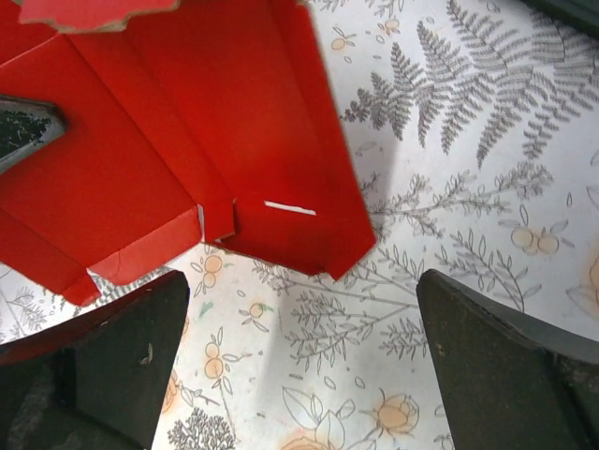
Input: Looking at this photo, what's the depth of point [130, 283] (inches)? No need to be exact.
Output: 10
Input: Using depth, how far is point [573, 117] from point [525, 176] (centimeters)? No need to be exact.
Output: 3
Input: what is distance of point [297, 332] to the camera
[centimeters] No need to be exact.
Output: 22
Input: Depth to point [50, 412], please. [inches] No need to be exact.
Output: 3
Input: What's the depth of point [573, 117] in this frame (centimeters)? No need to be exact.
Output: 18
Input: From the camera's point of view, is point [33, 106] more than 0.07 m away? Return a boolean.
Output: true
